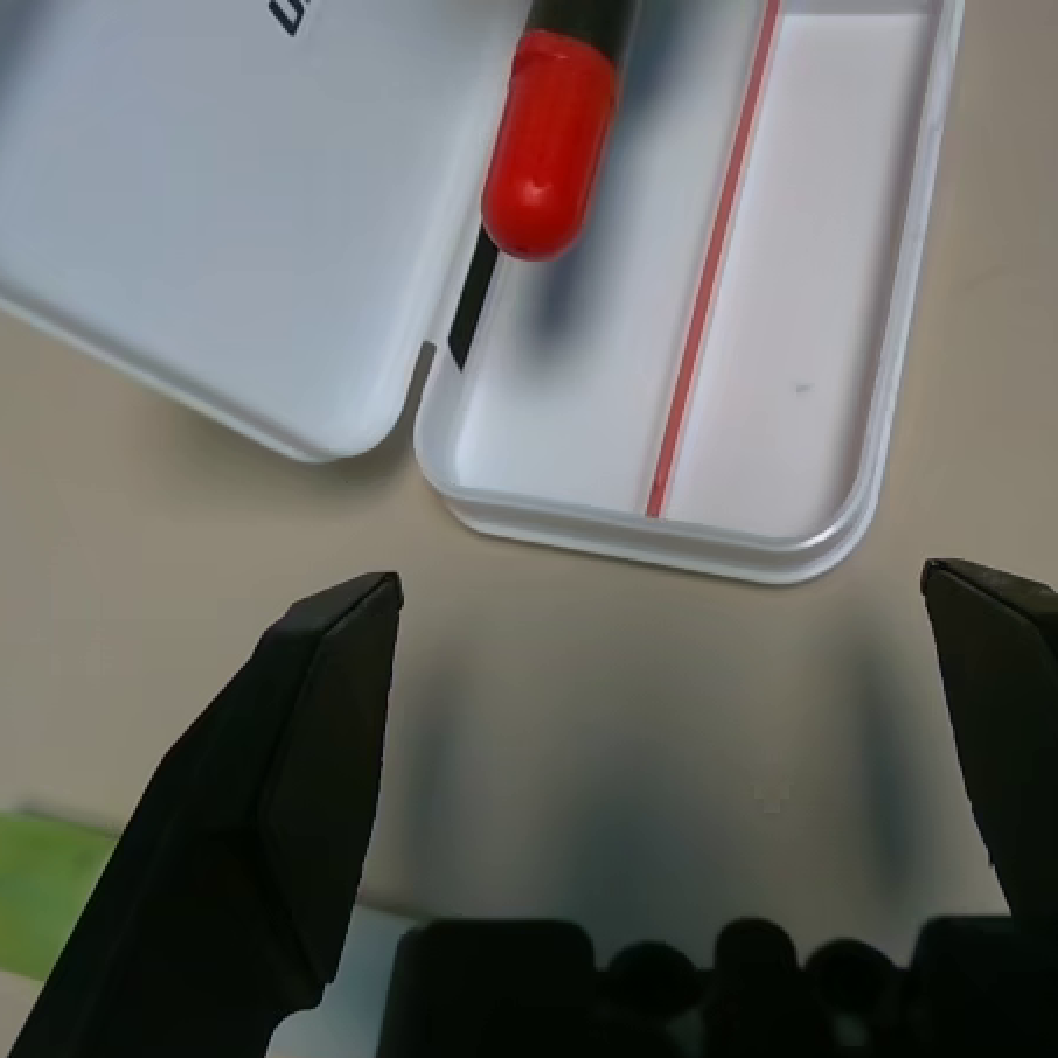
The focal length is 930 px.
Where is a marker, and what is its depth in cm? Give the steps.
Position in the image: (573, 47)
Endpoints: (504, 112), (609, 136)
Span in the image = sqrt((609 - 504)**2 + (136 - 112)**2) = 108 px
True span ~ 1.8 cm
Distance = focal length * true span / span in the image = 930 * 1.8 / 108 = 15.5 cm
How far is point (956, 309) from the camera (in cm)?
17.8
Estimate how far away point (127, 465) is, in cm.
20.2
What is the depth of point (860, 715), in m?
0.155
